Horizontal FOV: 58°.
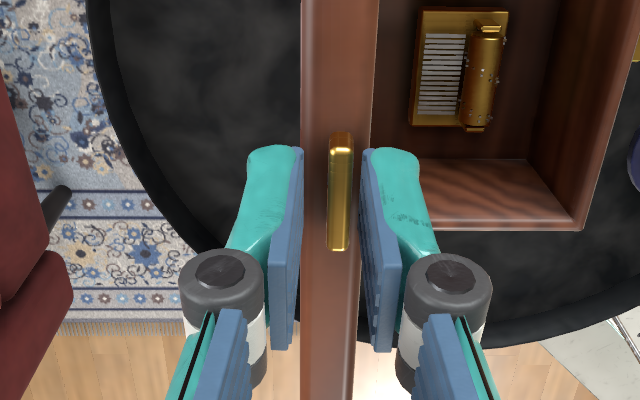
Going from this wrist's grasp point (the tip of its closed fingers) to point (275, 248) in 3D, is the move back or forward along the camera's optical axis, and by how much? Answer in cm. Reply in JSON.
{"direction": "back", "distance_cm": 2.7}

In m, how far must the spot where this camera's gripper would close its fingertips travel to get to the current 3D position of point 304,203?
0.023

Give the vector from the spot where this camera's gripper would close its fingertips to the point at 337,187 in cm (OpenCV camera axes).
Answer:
(0.1, -0.8, 0.4)

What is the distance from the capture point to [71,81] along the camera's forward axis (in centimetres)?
80.3

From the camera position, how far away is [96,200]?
0.897 meters

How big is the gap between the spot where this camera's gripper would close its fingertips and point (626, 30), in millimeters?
207

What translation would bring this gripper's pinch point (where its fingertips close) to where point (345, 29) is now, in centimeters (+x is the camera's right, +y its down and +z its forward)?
(0.3, -4.4, -0.3)

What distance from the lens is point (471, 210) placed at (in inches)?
12.74

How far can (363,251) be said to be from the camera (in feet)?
0.454

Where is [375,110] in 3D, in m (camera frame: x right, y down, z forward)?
(0.035, -0.056, 0.363)

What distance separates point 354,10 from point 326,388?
0.395ft

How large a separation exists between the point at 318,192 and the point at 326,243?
0.014 meters

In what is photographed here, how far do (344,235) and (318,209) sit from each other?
0.042ft

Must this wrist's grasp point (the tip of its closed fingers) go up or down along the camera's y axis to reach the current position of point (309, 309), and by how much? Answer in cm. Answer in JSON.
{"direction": "down", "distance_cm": 2.8}

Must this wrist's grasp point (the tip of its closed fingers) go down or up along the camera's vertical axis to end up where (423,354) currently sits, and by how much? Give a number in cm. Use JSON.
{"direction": "down", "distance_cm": 2.1}

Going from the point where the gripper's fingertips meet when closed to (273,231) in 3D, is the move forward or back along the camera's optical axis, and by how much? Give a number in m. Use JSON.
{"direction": "back", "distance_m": 0.023}

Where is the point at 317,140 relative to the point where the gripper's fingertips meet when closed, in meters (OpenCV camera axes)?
(-0.003, -0.020, 0.010)

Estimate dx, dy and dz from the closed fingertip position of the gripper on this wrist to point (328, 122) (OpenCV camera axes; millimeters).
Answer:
(-1, -25, 8)

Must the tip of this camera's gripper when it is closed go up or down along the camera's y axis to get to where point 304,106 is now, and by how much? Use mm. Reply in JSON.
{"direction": "up", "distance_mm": 28}

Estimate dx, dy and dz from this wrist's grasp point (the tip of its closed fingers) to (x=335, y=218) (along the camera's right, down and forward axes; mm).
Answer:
(1, -1, 9)
